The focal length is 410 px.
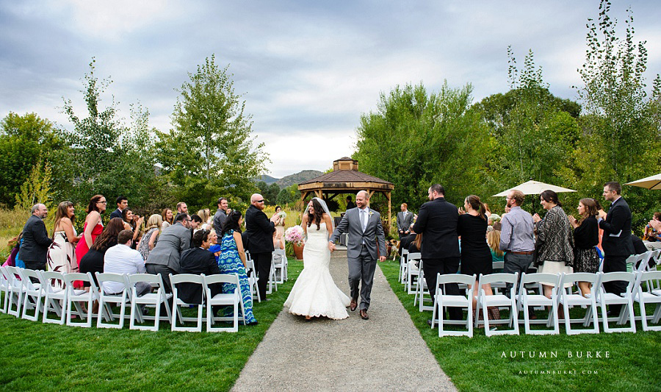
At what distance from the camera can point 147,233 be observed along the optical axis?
25.3 feet

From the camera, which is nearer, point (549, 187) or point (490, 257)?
point (490, 257)

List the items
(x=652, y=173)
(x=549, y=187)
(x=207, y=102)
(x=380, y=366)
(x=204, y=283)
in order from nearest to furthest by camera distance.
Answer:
1. (x=380, y=366)
2. (x=204, y=283)
3. (x=549, y=187)
4. (x=652, y=173)
5. (x=207, y=102)

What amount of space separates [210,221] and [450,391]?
24.3 feet

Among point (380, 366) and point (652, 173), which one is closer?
point (380, 366)

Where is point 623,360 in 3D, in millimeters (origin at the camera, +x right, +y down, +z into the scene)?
(3005, 1682, 4242)

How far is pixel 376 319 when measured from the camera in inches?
248

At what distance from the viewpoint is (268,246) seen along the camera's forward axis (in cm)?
713

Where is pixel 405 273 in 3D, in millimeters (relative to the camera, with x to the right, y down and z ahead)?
(1692, 1750, 9375)

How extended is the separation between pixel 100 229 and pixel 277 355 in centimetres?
443

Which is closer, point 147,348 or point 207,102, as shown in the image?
point 147,348

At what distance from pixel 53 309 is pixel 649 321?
29.3 ft

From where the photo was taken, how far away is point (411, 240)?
9.47 m

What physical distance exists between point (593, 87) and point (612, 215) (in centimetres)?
936

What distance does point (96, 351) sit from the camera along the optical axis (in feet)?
15.5

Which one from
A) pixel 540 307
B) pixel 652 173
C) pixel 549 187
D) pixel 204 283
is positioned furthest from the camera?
pixel 652 173

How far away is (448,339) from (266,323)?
2.53 meters

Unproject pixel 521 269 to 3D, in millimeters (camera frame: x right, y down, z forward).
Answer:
(2802, 1080, 6074)

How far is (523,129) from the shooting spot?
595 inches

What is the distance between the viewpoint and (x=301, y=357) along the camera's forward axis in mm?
4648

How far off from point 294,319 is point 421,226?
239 centimetres

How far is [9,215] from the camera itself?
706 inches

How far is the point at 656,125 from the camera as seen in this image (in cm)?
1325
